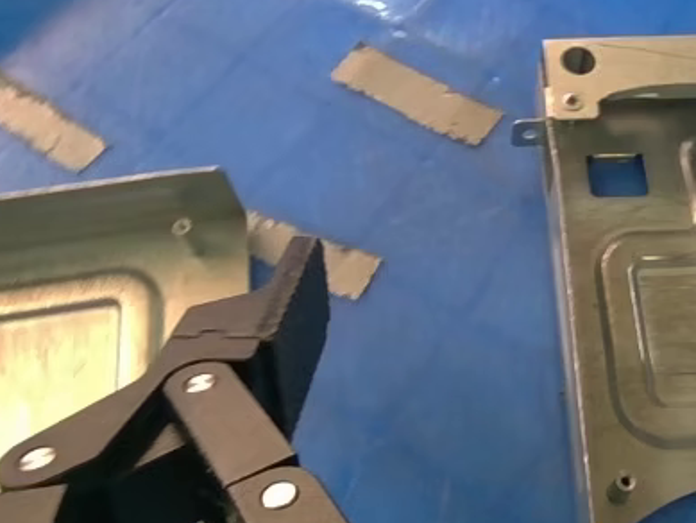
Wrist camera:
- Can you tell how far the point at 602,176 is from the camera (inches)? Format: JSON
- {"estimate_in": 10.6}
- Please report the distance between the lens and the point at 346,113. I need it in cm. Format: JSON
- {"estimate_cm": 30.7}
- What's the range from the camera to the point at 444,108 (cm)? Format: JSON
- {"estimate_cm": 30.2}
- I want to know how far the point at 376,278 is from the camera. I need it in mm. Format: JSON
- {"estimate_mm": 272}
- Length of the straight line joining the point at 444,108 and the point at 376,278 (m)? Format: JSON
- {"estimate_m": 0.077}
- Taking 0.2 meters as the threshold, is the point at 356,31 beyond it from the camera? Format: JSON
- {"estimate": true}
